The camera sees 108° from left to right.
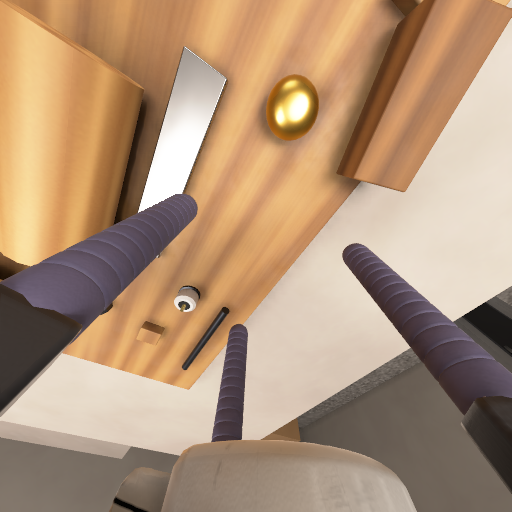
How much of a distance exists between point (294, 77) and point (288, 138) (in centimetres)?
4.6

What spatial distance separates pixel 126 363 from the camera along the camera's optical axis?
43.8cm

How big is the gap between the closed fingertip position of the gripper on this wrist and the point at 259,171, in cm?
14.6

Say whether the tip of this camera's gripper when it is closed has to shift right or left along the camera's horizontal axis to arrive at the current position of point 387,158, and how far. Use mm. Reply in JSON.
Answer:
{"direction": "right", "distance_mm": 124}

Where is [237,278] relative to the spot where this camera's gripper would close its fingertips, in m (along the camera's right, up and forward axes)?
(-0.034, -0.029, 0.172)

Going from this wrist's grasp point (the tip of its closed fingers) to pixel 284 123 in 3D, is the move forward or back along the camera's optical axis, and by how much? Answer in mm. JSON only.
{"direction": "forward", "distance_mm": 40}

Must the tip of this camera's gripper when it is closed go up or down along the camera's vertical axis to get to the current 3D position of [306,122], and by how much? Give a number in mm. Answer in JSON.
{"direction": "up", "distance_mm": 139}

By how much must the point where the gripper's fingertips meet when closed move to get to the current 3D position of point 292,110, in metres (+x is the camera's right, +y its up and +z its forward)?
(0.031, 0.146, 0.034)

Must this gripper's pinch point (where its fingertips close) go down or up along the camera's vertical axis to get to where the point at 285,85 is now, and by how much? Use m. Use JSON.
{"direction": "up", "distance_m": 0.163}

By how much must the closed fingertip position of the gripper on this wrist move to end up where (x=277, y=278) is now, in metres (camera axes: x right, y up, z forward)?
(0.033, -0.029, 0.171)

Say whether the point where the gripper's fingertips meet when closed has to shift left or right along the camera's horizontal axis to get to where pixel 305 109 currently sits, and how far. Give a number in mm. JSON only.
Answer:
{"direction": "right", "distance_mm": 44}

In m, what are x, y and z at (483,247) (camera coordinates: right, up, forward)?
(0.378, 0.014, 0.307)

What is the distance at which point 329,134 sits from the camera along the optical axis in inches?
8.33

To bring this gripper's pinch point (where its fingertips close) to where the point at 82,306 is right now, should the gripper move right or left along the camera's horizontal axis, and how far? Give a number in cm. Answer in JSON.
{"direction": "left", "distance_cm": 3.9}

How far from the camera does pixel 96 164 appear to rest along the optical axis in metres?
0.166

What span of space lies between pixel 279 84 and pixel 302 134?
4.6 cm

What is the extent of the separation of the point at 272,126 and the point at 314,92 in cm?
4.5

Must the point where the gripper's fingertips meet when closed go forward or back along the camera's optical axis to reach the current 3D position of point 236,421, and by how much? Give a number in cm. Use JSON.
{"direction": "back", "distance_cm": 3.5}

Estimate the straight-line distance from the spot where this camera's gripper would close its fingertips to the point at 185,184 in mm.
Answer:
161

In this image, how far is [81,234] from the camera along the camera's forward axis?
196 mm
